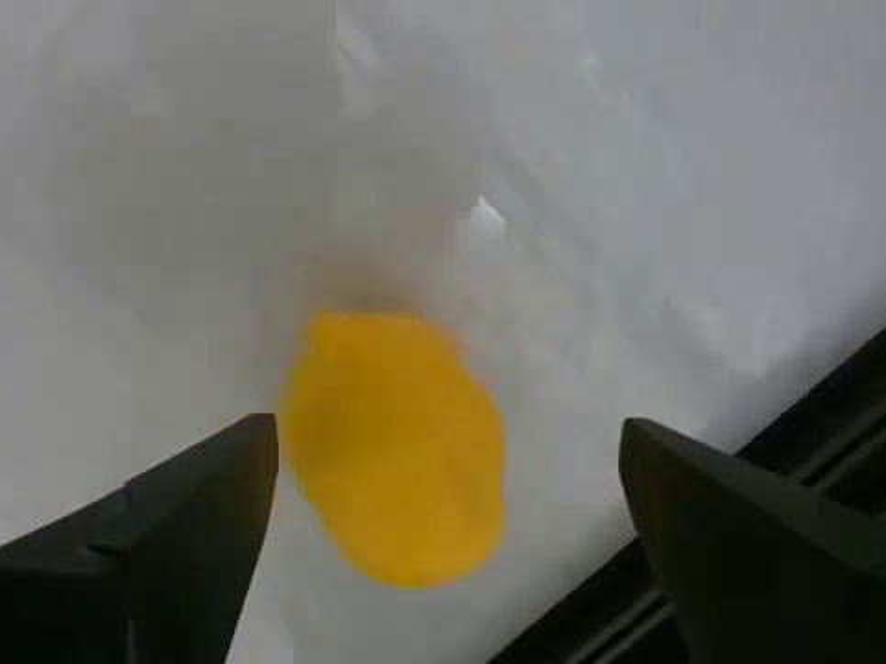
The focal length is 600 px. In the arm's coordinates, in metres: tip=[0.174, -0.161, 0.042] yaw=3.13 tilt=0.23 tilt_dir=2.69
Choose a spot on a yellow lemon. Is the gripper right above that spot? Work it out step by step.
Yellow lemon: pixel (390, 432)
Where the gripper would land: (406, 337)
Gap right in the image ~ -0.007 m
Gap up in the image ~ -0.017 m
Image right, in the arm's axes = (cos(yaw), sin(yaw)) = (cos(3.13), sin(3.13)) = (-1.000, 0.012)
Image up, in the arm's axes = (-sin(yaw), cos(yaw)) = (-0.012, -1.000)
Move = gap right * image right + gap up * image up = -0.007 * (-1.000, 0.012) + (-0.017) * (-0.012, -1.000) = (0.007, 0.017) m
New position = tip + move = (0.174, -0.161) + (0.007, 0.017) = (0.181, -0.144) m
Length of the move = sqrt(0.007**2 + 0.017**2) = 0.018 m
Lined up (within 0.02 m)? 0.018 < 0.02, so yes
